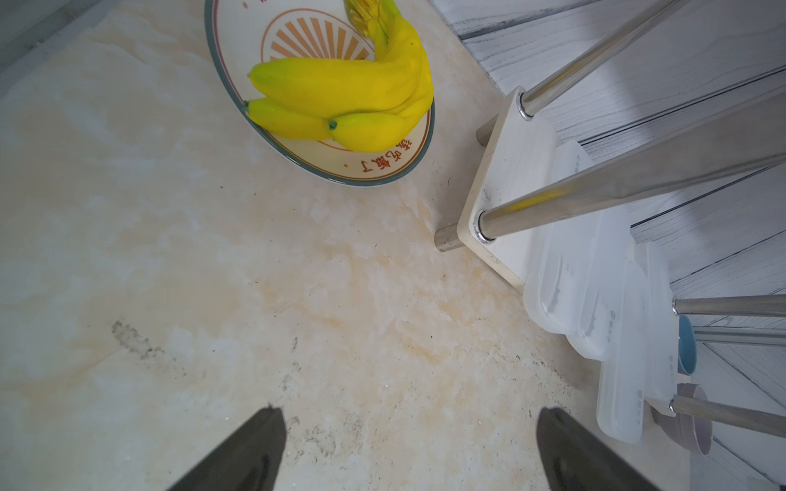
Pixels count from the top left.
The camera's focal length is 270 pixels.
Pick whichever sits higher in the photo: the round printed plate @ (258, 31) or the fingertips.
The round printed plate @ (258, 31)
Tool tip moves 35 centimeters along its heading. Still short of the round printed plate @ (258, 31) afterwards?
Nope
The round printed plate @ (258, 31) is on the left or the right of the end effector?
left
